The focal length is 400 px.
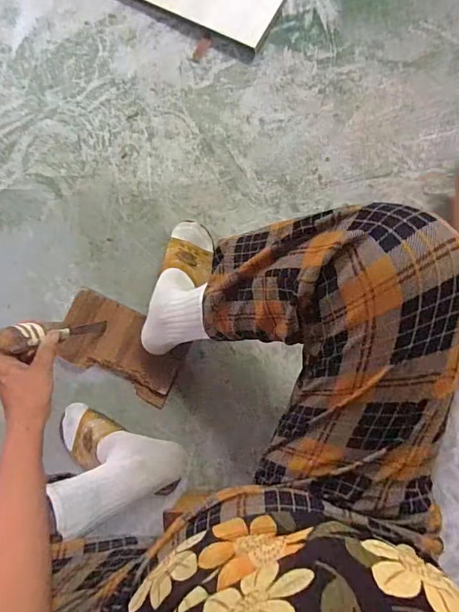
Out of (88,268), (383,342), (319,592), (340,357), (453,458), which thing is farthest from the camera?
(88,268)

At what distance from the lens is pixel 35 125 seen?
738mm

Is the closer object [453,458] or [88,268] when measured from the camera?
[453,458]

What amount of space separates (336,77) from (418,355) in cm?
58.2

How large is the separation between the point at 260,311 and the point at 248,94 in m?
0.478

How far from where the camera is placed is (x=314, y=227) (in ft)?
1.178

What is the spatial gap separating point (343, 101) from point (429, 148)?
0.169m

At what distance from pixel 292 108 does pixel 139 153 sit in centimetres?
28.7

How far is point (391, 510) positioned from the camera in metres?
0.376

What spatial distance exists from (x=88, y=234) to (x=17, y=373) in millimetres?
324

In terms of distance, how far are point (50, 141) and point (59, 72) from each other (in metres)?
0.136

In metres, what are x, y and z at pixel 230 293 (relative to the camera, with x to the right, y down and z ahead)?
(0.001, -0.015, 0.441)

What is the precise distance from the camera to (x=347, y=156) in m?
0.682

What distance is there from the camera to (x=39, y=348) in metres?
0.497

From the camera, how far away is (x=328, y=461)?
1.240ft

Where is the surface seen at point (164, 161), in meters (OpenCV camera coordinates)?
(-0.118, -0.262, 0.715)

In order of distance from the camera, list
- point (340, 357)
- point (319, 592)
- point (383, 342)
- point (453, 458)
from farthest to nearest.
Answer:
point (453, 458) → point (340, 357) → point (383, 342) → point (319, 592)

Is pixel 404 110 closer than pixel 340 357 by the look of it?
No

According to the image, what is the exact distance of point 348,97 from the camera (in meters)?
0.683

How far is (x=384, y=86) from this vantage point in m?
0.678

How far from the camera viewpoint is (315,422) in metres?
0.383

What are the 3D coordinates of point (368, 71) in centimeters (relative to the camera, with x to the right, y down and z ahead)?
(24.5, -41.4, 68.0)

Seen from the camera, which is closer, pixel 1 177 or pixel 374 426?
pixel 374 426
